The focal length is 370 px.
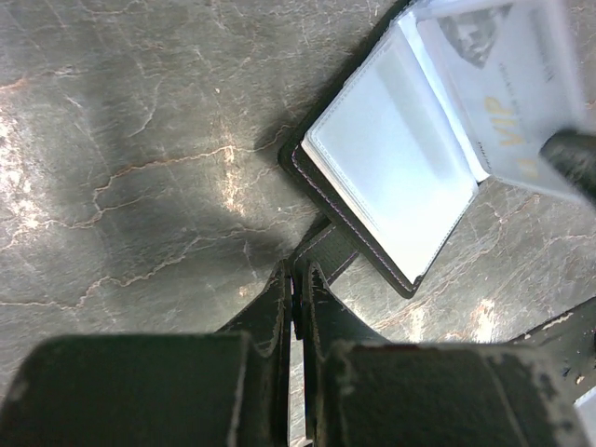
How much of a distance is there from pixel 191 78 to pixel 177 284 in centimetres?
7.3

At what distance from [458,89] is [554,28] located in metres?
0.045

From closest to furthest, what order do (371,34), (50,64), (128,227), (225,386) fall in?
1. (225,386)
2. (50,64)
3. (128,227)
4. (371,34)

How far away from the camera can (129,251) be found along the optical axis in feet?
0.408

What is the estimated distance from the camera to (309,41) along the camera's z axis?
134 millimetres

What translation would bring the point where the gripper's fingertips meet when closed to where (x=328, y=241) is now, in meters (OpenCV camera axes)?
(0.013, -0.012, 0.008)

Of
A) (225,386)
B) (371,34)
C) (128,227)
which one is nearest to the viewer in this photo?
(225,386)

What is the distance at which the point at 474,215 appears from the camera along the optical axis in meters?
0.208

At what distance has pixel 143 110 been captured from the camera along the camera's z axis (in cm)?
11.5

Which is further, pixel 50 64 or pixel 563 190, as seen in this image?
pixel 563 190

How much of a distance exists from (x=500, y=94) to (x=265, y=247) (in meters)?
0.106

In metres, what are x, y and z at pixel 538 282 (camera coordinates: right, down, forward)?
(0.173, 0.043, 0.266)

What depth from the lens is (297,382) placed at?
93mm

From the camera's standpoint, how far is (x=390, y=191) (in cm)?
16.1

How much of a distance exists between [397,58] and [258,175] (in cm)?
7.3

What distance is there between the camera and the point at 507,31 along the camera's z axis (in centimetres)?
11.7

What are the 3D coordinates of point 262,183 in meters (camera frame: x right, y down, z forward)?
(-0.016, -0.016, 0.141)

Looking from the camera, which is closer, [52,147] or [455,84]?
[52,147]

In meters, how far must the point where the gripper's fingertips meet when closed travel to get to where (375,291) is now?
0.056

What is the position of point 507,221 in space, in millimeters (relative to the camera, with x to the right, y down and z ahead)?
(126, -2, 225)

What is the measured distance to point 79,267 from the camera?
0.118 meters

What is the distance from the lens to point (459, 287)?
0.723ft

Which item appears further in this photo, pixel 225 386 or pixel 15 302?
pixel 15 302

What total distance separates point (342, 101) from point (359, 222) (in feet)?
0.163

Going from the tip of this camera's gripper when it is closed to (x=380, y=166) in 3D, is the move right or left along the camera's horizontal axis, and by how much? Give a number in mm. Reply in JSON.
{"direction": "right", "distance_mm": 35}

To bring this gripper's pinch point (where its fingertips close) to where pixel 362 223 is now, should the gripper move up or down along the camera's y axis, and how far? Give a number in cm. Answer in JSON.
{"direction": "up", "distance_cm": 2.0}

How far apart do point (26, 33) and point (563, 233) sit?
318 millimetres
